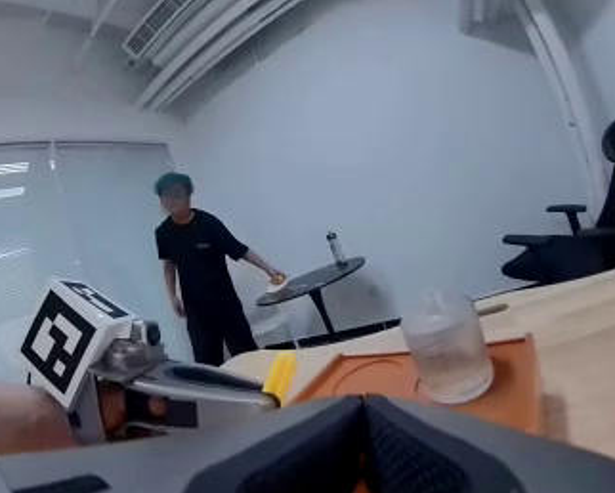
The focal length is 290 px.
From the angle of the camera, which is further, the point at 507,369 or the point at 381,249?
the point at 381,249

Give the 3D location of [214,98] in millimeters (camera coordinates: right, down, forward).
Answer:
(-939, -1436, 2673)

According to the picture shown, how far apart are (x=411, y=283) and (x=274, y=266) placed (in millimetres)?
1232

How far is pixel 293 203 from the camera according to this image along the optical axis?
2.436m

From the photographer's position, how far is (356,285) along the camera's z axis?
2.324 m

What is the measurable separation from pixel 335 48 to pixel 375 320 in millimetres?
2228

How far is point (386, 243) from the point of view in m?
2.129

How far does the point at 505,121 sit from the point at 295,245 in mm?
1887

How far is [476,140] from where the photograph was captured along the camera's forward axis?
167.3cm

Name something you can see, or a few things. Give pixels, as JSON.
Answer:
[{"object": "small round table", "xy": [312, 276]}]

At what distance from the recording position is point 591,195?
1.120 meters

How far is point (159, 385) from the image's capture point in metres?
0.178

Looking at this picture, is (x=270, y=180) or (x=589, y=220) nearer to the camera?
(x=589, y=220)

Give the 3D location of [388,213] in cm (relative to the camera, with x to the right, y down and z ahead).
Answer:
(59.8, -25.2, 207.4)

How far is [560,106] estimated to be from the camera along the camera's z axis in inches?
45.12

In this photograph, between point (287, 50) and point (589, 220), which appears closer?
point (589, 220)

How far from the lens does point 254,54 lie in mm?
2392

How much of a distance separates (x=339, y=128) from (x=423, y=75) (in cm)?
73.6
